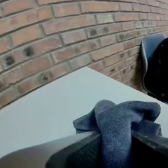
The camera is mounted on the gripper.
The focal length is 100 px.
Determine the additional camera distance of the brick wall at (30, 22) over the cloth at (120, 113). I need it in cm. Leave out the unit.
23.7
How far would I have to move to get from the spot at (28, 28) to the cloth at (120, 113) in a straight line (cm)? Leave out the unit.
41.6
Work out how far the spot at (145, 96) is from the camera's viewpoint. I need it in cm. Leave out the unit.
22.4
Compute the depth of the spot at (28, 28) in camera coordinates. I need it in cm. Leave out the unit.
33.7
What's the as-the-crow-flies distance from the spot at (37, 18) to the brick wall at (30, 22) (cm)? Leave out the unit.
2.8
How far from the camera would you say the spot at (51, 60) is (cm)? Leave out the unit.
42.3
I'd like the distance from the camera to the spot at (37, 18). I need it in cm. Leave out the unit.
33.6
